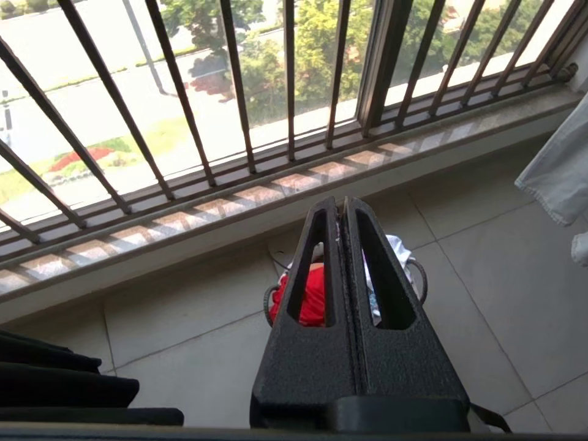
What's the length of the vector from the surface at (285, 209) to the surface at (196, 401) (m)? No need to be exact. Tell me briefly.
Approximately 0.7 m.

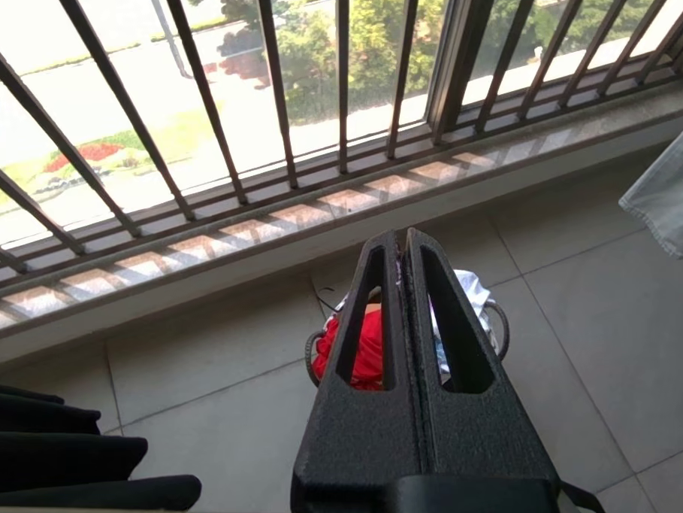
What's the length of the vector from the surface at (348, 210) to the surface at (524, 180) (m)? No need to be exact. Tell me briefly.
Approximately 0.6 m.

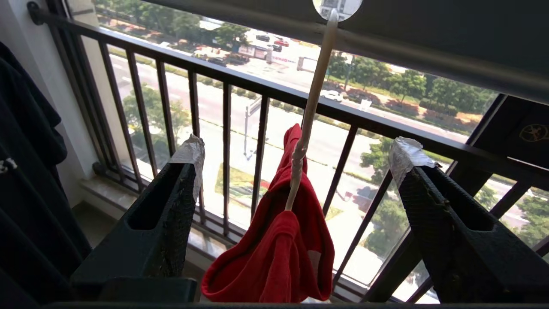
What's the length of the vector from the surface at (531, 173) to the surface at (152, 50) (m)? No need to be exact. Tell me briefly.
Approximately 0.9 m.

